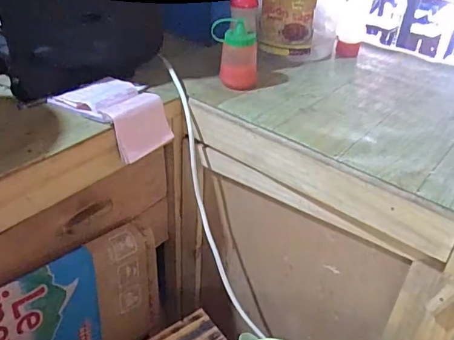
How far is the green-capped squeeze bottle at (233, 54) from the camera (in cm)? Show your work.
Endpoints: (230, 18), (244, 90)
Physical size ≈ 14.2 cm
Size in the image = √((244 - 230)² + (90 - 18)²) = 73 px
Focal length ≈ 450 px
Depth = focal length · physical size / size in the image = 450 · 14.2 / 73 = 87.5 cm
